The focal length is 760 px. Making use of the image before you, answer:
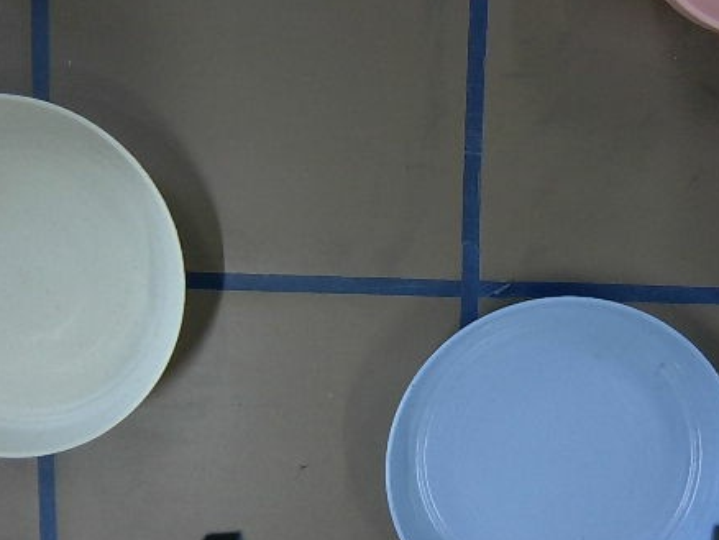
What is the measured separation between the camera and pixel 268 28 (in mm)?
432

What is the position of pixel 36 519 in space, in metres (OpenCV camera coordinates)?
(-0.195, 0.152, 0.478)

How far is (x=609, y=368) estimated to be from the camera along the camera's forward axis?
16.96 inches

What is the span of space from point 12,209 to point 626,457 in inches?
15.03

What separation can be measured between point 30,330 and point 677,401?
376 mm

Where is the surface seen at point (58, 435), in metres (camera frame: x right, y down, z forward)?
(-0.172, 0.095, 0.450)

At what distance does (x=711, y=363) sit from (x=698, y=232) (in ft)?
0.253

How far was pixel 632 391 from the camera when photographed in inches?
17.00

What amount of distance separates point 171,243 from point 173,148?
5.8cm

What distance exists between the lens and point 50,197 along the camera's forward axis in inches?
17.62

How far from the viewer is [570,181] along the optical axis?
1.395 ft

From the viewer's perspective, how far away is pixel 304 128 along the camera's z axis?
1.430 ft

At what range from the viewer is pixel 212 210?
0.446m

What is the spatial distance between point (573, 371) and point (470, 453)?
7.7cm

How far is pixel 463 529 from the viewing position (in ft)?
1.475

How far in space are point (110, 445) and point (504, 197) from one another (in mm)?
276

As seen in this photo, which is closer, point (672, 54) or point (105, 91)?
point (672, 54)

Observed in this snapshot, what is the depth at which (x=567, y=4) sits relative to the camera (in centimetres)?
41.4

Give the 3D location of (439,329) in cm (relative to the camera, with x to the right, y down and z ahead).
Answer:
(4.6, 3.4, 44.3)
